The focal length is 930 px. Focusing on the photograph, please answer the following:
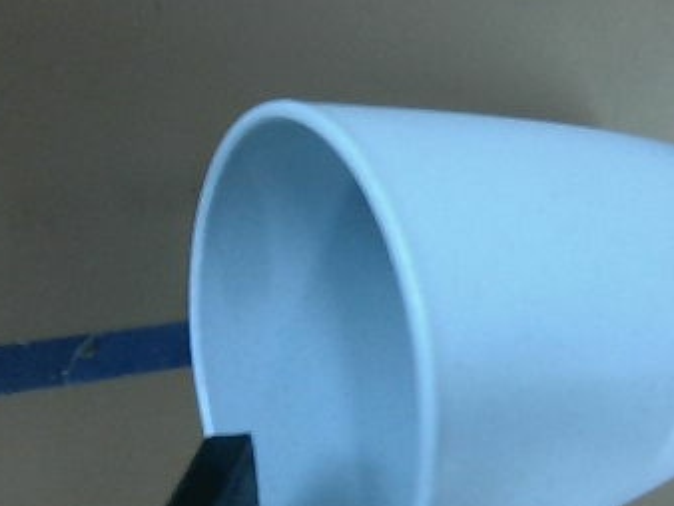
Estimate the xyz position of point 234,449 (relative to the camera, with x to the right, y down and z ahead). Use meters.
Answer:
(-0.015, 0.029, 0.143)

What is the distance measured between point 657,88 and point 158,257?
114mm

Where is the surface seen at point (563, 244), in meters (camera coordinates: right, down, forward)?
(0.032, -0.001, 0.128)

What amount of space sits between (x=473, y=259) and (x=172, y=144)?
6.8 centimetres

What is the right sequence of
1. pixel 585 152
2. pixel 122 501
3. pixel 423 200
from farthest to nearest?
pixel 122 501 > pixel 585 152 > pixel 423 200

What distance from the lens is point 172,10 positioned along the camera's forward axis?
0.156m

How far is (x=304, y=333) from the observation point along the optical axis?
0.585 feet

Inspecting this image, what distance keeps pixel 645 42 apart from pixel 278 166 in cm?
9.0

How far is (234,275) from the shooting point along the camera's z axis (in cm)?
17.1

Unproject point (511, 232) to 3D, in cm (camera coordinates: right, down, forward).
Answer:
(2.3, -0.3, 12.4)

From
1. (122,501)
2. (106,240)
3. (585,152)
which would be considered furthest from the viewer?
(122,501)

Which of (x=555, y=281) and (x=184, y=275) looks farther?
(x=184, y=275)

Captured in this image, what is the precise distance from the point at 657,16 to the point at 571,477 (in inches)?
4.35

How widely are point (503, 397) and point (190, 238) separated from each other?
7.6 cm

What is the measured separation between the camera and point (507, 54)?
18.4 centimetres

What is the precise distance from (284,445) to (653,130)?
10.9 cm

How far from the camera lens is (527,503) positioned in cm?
13.0

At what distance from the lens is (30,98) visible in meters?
0.154

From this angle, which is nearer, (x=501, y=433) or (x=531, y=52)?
(x=501, y=433)

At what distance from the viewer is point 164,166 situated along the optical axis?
0.167m

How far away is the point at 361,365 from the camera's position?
182 mm

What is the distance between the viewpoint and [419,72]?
0.178 metres

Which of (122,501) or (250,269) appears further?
(122,501)
